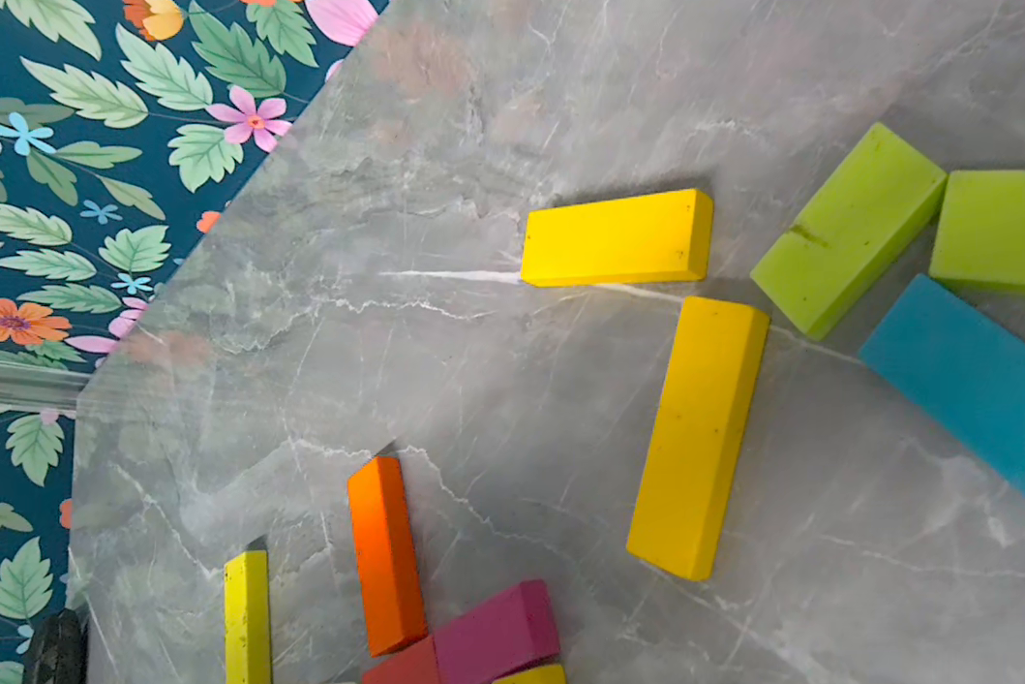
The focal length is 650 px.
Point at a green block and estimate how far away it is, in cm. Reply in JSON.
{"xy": [875, 200], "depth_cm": 20.2}
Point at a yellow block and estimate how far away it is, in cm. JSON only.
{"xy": [681, 503], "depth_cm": 22.6}
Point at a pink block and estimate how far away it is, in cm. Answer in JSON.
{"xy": [501, 636], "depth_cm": 26.9}
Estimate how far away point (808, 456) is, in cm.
21.6
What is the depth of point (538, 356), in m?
0.300
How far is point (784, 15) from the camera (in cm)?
24.7
